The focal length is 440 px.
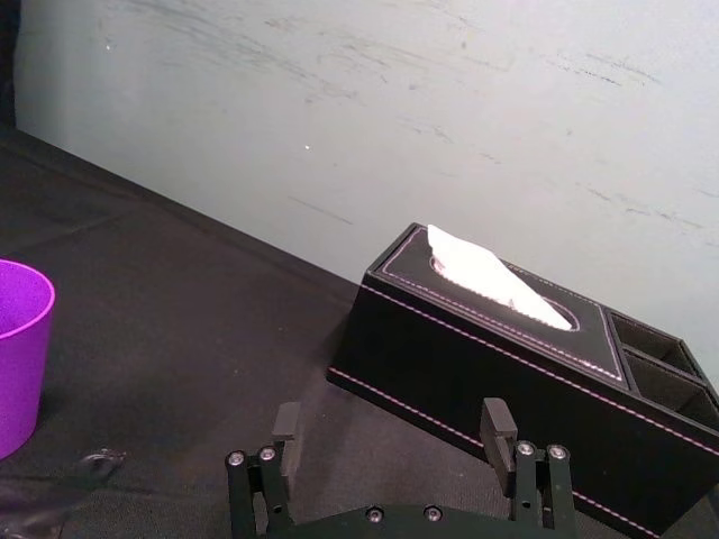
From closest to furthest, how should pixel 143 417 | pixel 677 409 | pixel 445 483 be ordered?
pixel 143 417, pixel 445 483, pixel 677 409

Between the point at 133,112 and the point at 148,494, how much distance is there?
29.42 inches

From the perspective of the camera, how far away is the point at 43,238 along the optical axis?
1.178 feet

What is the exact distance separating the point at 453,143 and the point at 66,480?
56.3cm

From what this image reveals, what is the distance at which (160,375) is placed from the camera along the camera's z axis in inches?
10.94

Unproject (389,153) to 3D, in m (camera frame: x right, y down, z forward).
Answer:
(0.037, -0.182, 0.650)

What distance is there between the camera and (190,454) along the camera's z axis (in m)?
0.239

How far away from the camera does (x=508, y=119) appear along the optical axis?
0.583 meters

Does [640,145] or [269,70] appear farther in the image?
[269,70]

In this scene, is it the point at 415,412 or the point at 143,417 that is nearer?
the point at 143,417

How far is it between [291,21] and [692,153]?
1.822 feet

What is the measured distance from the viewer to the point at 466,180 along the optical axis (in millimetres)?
628

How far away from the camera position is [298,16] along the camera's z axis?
2.046 ft

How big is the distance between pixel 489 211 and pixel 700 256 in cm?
27.4

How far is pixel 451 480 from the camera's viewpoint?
280mm

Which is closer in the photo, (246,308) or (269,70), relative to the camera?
(246,308)

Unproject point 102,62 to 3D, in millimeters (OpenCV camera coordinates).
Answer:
(-450, -370, 755)

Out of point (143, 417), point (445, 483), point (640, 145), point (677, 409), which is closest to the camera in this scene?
point (143, 417)

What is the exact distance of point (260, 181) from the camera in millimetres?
740

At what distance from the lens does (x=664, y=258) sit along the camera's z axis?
0.583 metres

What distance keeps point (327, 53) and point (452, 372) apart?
0.526 meters

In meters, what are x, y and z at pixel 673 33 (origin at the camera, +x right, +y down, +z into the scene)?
(0.350, -0.276, 0.496)

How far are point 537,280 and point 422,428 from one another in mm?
150
